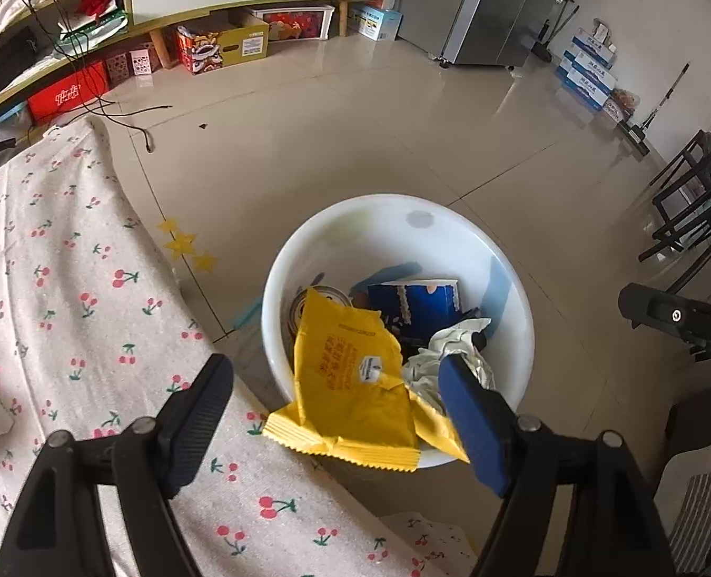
By what amount is the white trash bin located at (521,366) deeper than pixel (181,354)? Tell me briefly.
Roughly 5.4 centimetres.
closer one? the blue carton located at (416,302) / pixel (501,96)
Tell me briefly.
The blue carton located at (416,302) is closest.
Find the distance between pixel (188,336) and the camera. Tell me briefly.
Looks like 15.4 centimetres.
Tell me the distance from the viewpoint to pixel (310,61). Tell me briefly.
I'd say 91.5 centimetres.
Which sits in front relative to the camera, pixel (571,139) or pixel (179,453)? Tell me briefly.
That's pixel (179,453).
